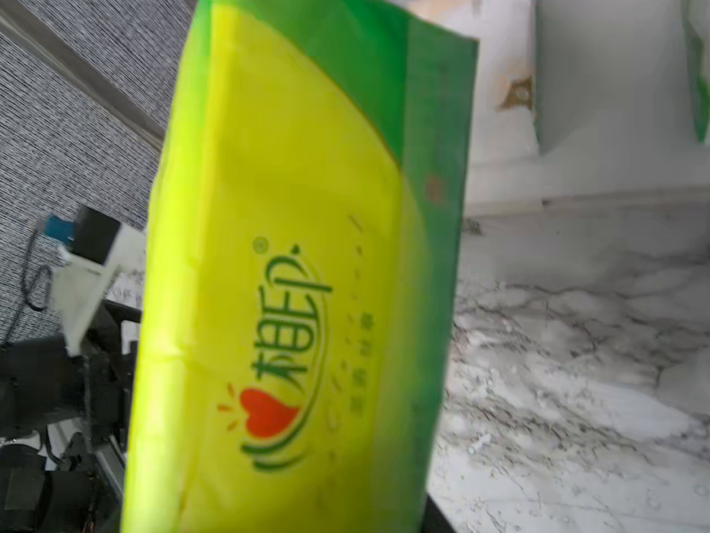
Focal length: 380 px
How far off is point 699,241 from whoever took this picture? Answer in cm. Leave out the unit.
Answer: 29.7
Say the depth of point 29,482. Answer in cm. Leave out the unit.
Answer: 35.5
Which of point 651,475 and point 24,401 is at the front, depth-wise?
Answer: point 24,401
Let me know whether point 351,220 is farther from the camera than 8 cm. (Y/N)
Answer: N
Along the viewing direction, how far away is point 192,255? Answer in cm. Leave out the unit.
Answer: 5.1
